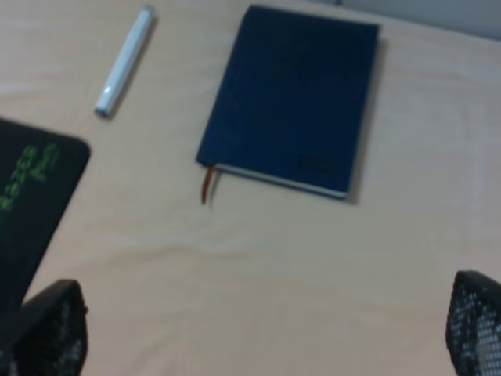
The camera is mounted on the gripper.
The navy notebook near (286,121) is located 15 inches from the end effector's fingertips.
